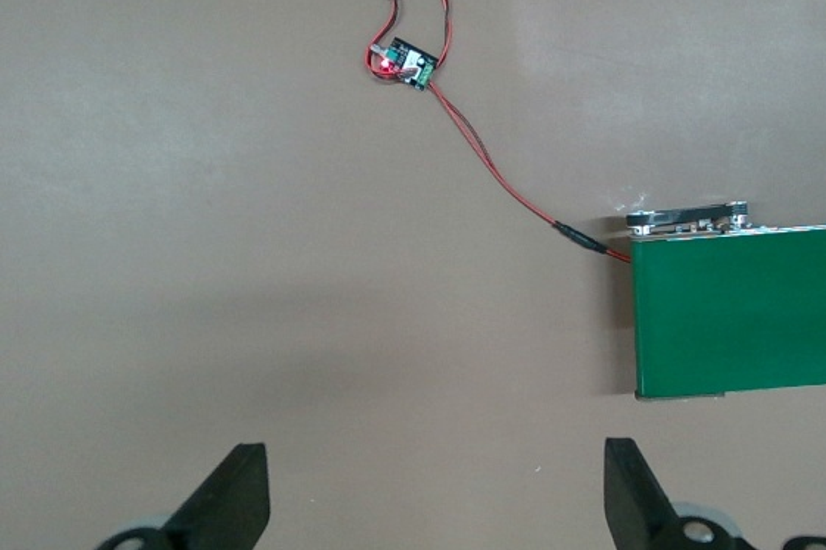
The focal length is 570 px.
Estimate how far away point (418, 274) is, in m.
0.593
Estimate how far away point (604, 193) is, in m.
0.581
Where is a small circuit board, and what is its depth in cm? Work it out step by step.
Location: (404, 56)
Endpoints: (385, 53), (430, 75)
Size in the image = √((430 − 385)² + (75 − 53)²) = 50 px
Physical size ≈ 4.9 cm
Distance from the camera = focal length × physical size ÷ size in the image = 570 × 4.9 ÷ 50 = 55.9 cm
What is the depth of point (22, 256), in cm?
59.5
